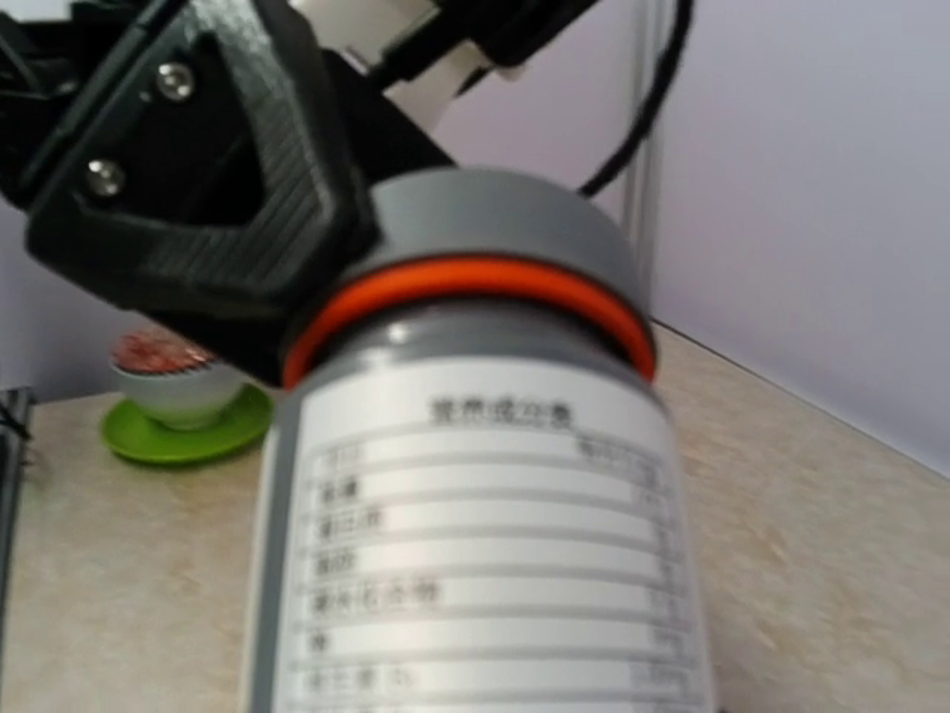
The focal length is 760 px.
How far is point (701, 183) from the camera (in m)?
0.872
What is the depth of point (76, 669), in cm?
37.9
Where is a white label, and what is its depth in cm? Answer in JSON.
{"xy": [486, 556], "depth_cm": 6.1}
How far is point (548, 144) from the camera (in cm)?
89.4
